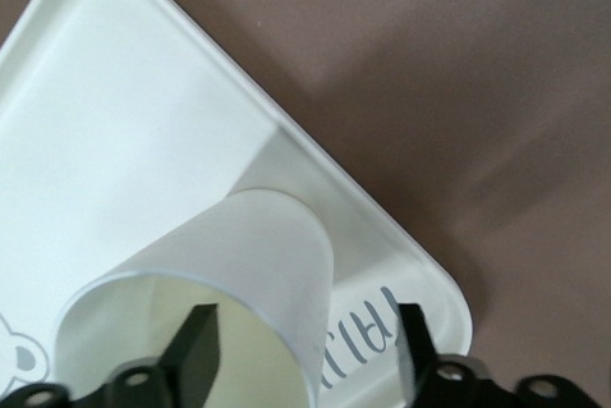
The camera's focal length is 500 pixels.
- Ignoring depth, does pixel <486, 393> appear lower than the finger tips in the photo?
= yes
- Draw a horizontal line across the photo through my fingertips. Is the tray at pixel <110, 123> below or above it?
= above
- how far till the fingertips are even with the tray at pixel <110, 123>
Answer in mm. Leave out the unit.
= 50
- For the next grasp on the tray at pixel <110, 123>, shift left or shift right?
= left
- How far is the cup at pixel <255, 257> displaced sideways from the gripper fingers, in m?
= 0.014 left
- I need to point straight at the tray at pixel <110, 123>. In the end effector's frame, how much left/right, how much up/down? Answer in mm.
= 84 left and 64 up
